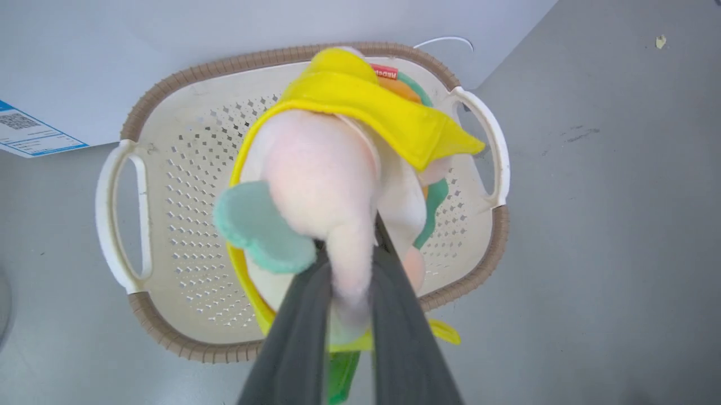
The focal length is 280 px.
Length of the straight line joining the spot at column 194, row 133 and the spot at column 242, row 54? Answer: A string stretched from the spot at column 194, row 133 to the spot at column 242, row 54 would measure 9.5 centimetres.
Which one is closer up, the spot at column 555, row 189 or the spot at column 194, row 133? Answer: Between the spot at column 555, row 189 and the spot at column 194, row 133, the lens is nearest to the spot at column 194, row 133.
State how much farther from the camera the spot at column 556, row 270 is than the spot at column 218, row 386. Answer: The additional distance from the camera to the spot at column 556, row 270, beyond the spot at column 218, row 386, is 7.0 centimetres.
Work out how far the spot at column 207, row 332 is from the camera's viewpoint. Answer: The distance between the lens and the spot at column 207, row 332 is 19.7 centimetres.
dist the spot at column 615, row 351 to the spot at column 207, row 332? Answer: Measured in 3D, the distance from the spot at column 615, row 351 to the spot at column 207, row 332 is 50.5 centimetres.
Is it the spot at column 242, row 54 or the spot at column 615, row 351 that's farther from the camera? Answer: Depth comparison of the spot at column 242, row 54 and the spot at column 615, row 351: the farther is the spot at column 615, row 351.
